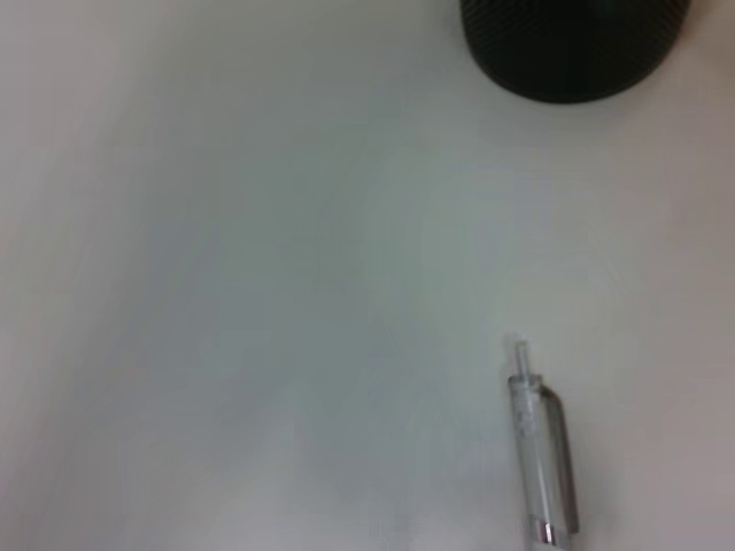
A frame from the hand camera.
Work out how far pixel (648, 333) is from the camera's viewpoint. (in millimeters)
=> ~227 mm
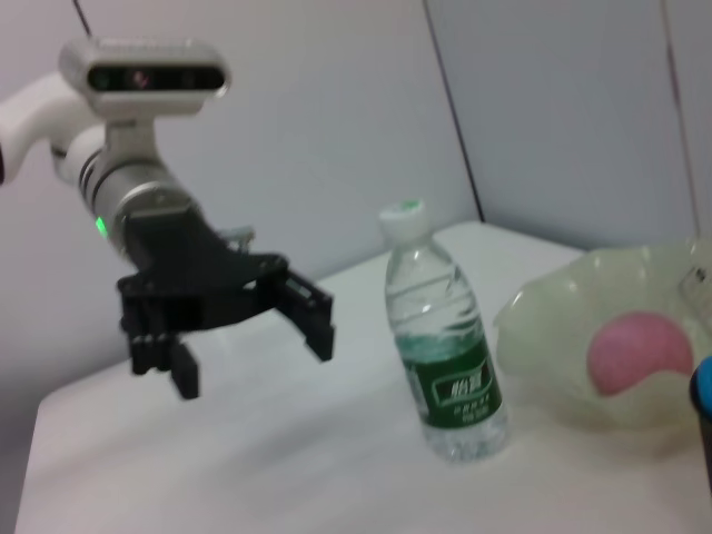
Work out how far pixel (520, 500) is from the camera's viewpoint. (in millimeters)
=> ~413 mm
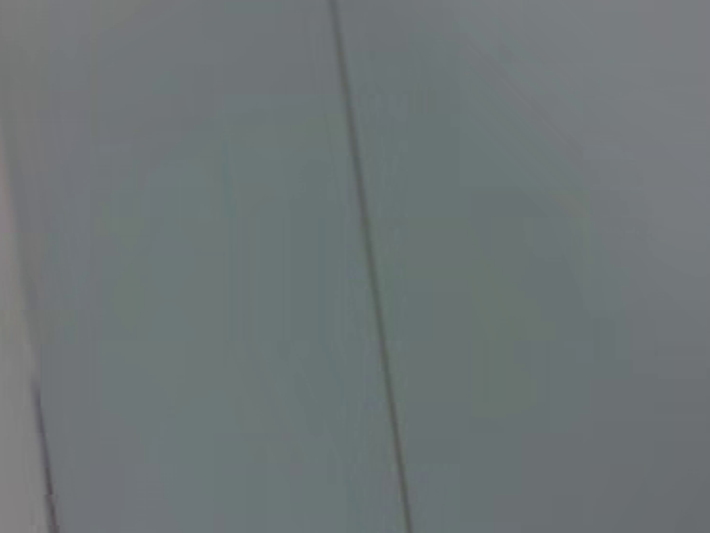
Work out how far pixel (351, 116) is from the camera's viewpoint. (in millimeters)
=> ~576 mm
